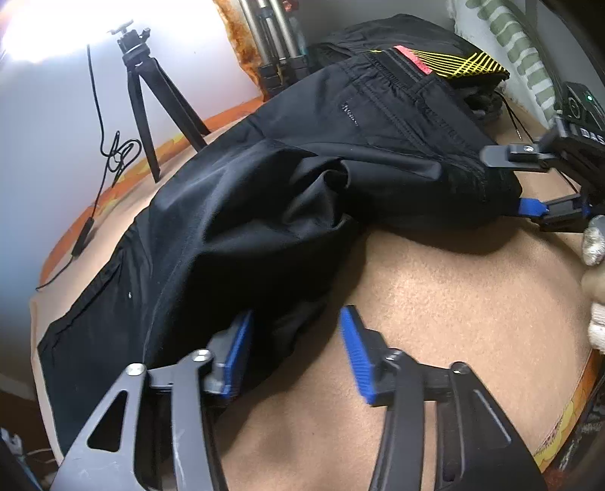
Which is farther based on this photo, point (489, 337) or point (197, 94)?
point (197, 94)

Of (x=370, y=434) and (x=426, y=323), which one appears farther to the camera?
(x=426, y=323)

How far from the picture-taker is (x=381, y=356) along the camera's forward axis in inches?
2.89

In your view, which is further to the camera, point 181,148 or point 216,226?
point 181,148

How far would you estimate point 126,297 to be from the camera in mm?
158

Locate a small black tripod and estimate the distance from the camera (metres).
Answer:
(165, 95), 0.161 metres

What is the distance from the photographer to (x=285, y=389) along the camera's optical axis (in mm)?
106

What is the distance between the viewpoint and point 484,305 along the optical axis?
0.361 feet

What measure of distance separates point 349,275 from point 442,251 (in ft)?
0.220

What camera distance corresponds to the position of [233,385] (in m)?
0.065

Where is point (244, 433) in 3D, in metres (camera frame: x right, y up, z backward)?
(-0.030, -0.101, -0.095)

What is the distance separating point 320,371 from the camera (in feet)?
0.359

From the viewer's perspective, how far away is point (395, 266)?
13.2 centimetres

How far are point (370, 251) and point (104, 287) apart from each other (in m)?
0.242

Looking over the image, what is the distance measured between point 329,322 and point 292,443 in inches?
2.88

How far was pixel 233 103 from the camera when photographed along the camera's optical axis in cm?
29.5

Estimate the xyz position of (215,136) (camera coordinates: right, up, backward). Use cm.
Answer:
(-10.6, 14.2, -25.6)

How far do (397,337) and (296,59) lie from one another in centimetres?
30.0
